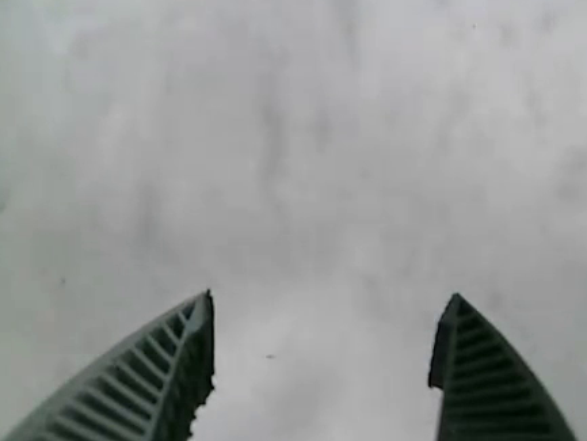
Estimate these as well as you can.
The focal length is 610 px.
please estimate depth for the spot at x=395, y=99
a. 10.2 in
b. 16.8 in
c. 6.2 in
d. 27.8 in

c. 6.2 in

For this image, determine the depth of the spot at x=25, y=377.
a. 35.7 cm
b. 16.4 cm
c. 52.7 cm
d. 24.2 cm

b. 16.4 cm

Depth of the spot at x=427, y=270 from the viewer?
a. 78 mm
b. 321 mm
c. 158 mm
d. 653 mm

c. 158 mm

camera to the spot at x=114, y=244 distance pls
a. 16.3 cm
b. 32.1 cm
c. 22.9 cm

a. 16.3 cm

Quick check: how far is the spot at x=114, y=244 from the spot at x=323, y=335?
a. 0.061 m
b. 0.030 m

a. 0.061 m

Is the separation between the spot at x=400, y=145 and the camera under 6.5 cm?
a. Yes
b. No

b. No

